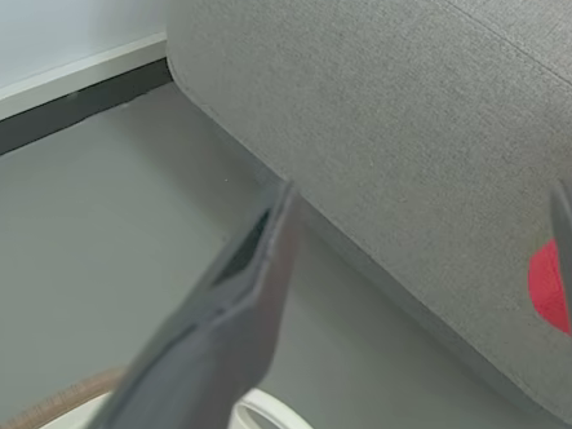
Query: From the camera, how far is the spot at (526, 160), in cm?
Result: The spot at (526, 160) sits about 37 centimetres away.
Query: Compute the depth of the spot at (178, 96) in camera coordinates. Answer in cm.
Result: I'd say 77 centimetres.
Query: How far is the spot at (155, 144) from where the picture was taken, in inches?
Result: Looks like 28 inches.
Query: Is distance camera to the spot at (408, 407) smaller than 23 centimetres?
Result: no
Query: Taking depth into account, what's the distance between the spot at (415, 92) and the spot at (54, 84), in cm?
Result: Straight line: 42 centimetres.
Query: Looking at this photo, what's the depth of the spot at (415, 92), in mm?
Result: The camera is 409 millimetres from the spot at (415, 92).
